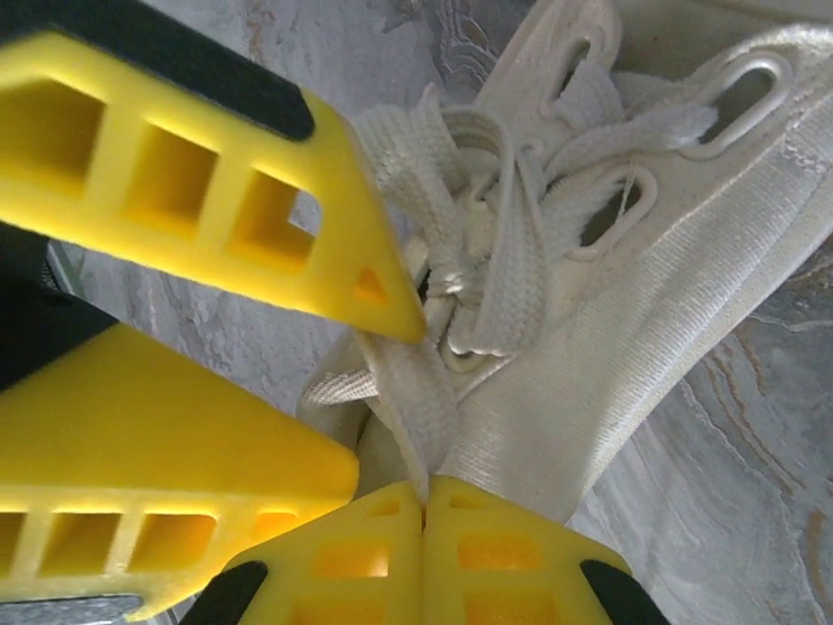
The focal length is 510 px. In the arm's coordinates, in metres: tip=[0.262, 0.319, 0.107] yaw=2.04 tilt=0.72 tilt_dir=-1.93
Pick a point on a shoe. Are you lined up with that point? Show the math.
Shoe: at (608, 214)
Spot straight below the gripper: (458, 487)
Gap right in the image ≈ 0.029 m
Gap up in the image ≈ 0.056 m
Image right, in the arm's axes = (cos(yaw), sin(yaw)) = (cos(2.04), sin(2.04)) = (-0.452, 0.892)
Image up, in the arm's axes = (-sin(yaw), cos(yaw)) = (-0.892, -0.452)
Move = gap right * image right + gap up * image up = 0.029 * (-0.452, 0.892) + 0.056 * (-0.892, -0.452) = (-0.063, 0.001) m
Goal = tip + move = (0.262, 0.319) + (-0.063, 0.001) = (0.199, 0.320) m
Length of the move = sqrt((-0.063)^2 + 0.001^2) = 0.063 m
Lined up (within 0.02 m)? 0.063 >= 0.02, so no
